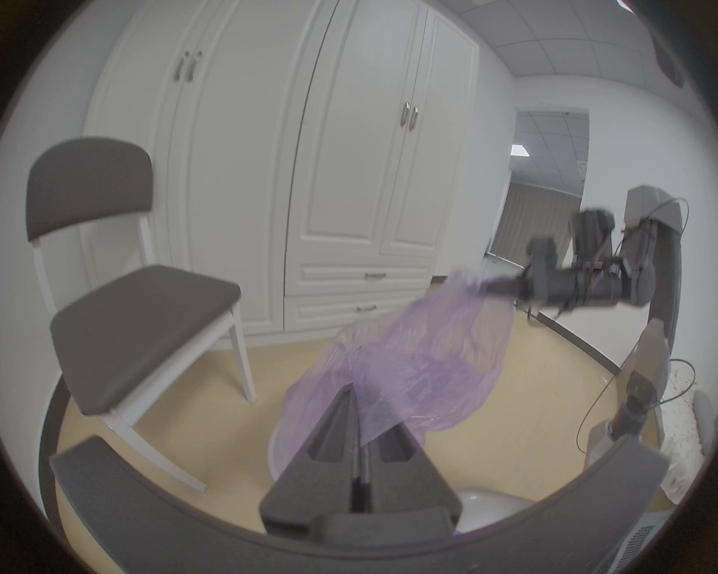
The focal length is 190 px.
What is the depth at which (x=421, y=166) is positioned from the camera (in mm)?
735

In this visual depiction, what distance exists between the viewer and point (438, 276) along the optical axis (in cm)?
203.6

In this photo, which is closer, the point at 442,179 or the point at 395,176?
the point at 395,176

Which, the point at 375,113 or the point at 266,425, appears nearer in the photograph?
the point at 266,425

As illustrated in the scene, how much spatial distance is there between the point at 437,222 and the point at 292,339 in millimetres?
915

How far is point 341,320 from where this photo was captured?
3.063 ft

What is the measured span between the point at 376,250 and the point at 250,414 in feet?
2.573

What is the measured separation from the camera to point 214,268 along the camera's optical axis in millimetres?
566

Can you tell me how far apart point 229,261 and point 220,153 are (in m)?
0.345

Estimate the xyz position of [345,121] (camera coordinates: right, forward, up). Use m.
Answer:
(-0.045, 0.532, 0.566)

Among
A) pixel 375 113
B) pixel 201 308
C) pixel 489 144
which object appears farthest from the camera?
pixel 489 144

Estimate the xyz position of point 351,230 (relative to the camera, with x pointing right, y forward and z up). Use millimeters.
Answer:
(-28, 739, 226)

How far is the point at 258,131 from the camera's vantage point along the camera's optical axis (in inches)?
17.36

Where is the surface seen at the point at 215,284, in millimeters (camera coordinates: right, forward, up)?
(-327, 380, 7)

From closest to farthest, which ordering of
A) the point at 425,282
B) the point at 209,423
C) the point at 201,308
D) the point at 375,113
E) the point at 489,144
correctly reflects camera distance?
the point at 201,308 < the point at 209,423 < the point at 375,113 < the point at 425,282 < the point at 489,144

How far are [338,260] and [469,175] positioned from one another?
5.699 ft

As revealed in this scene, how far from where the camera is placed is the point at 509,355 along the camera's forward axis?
3.376 feet

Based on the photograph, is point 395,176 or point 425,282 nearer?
point 395,176

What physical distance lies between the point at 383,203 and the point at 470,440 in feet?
3.183

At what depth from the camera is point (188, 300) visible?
0.305m

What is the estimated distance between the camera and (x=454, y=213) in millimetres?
1717

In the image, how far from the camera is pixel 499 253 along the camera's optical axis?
5823 millimetres

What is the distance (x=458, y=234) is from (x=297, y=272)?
5.965ft
